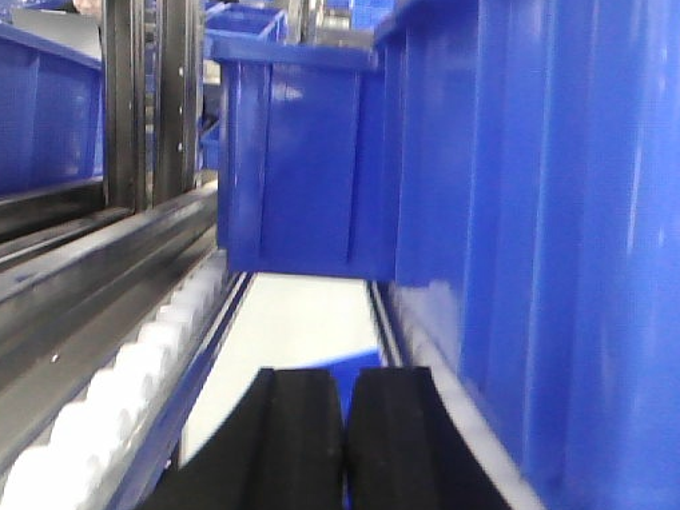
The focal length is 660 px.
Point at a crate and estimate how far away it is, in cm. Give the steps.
Pixel: (302, 154)
Endpoints: (300, 46), (307, 274)
Size in pixels = sqrt((307 - 300)^2 + (274 - 46)^2) = 228 px
Actual size: about 17.4 cm
Depth = focal length * actual size / size in pixels = 660 * 17.4 / 228 = 50.4 cm
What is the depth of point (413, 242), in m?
0.41
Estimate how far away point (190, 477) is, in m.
0.08
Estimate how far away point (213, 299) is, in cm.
46.6
